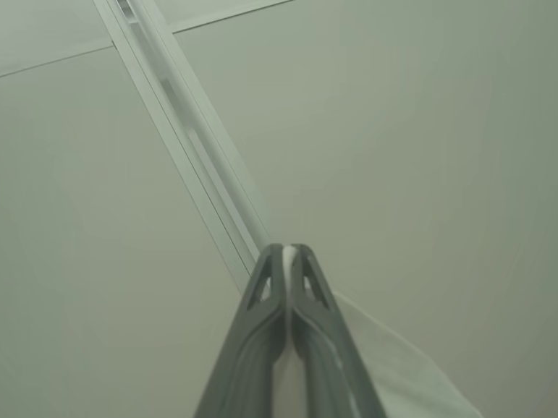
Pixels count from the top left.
**Question:** What's the range from the camera to the surface at <4, 259>?
1. 36.7 cm
2. 70.2 cm
**Answer:** 1.

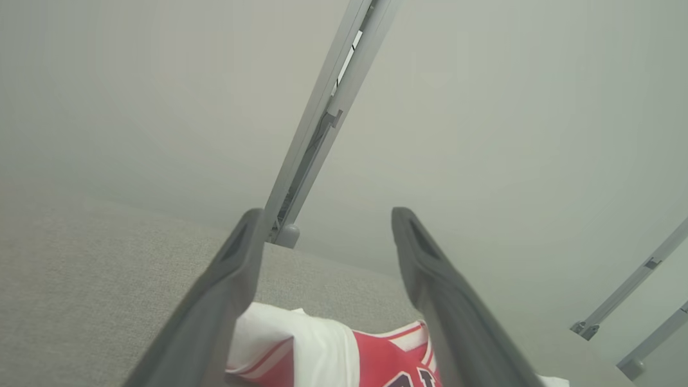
**Question:** What's the range from the camera to the surface at <132, 289>?
1. 14.0 cm
2. 37.8 cm
3. 23.0 cm
4. 8.5 cm
**Answer:** 3.

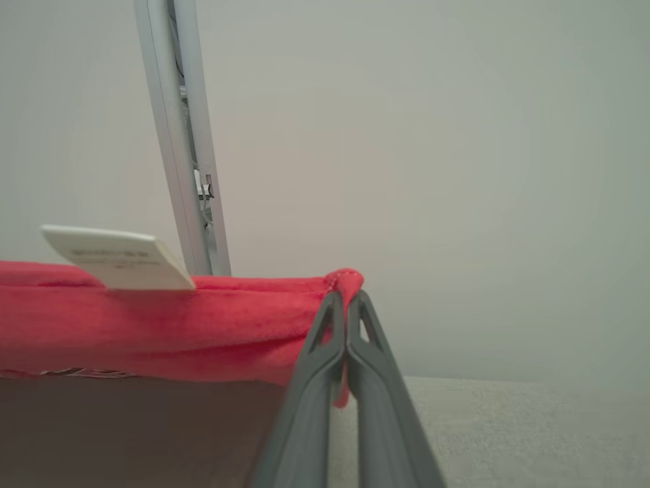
**Question:** What's the range from the camera to the surface at <175, 91>?
1. 47.6 cm
2. 20.1 cm
3. 31.0 cm
**Answer:** 1.

